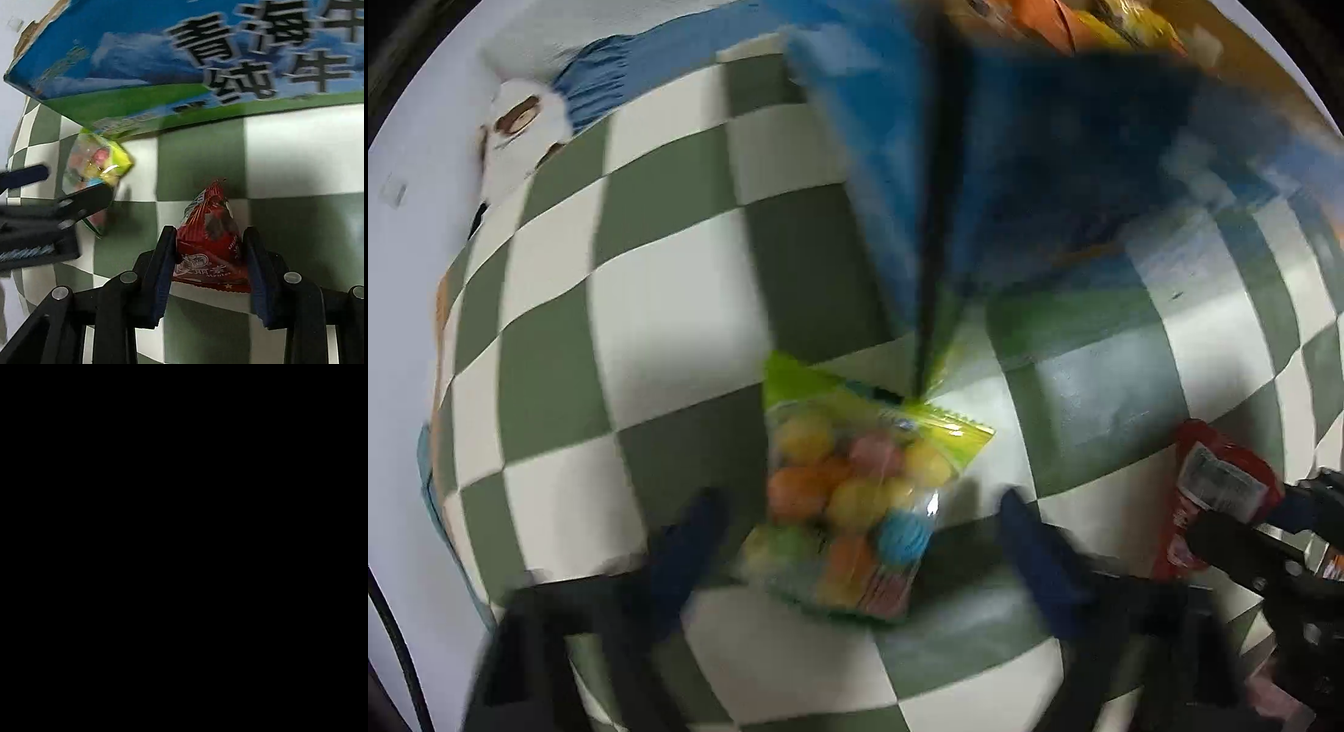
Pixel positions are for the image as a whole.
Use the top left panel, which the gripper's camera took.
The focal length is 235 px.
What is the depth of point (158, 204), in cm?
15.6
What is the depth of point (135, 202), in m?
0.165
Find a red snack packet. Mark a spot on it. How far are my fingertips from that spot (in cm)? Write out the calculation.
Where the fingertips would meet: at (209, 238), depth ≈ 12.9 cm
Red snack packet: at (211, 241), depth ≈ 10.1 cm
Forward = object depth - fingertip depth = 10.1 - 12.9 = -2.8 cm
Right of the fingertips ≈ 0.1 cm
Down from the fingertips ≈ -0.7 cm
Total distance = √(forward² + right² + down²) = √((-2.8)² + 0.1² + (-0.7)²) = 2.9 cm
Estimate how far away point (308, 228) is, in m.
0.115
